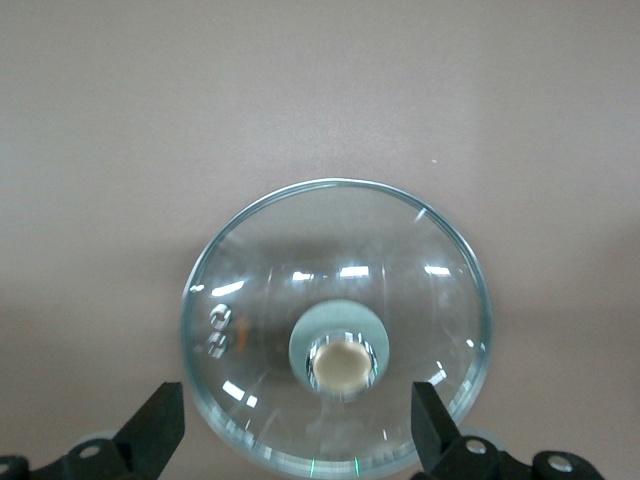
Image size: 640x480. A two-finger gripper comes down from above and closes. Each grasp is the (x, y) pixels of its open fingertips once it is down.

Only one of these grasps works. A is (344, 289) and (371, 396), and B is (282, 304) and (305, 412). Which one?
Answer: A

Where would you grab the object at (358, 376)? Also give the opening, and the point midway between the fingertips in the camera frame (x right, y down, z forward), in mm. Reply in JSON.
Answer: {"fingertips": [[330, 404], [348, 288]], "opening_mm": 88, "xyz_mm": [12, 75, 282]}

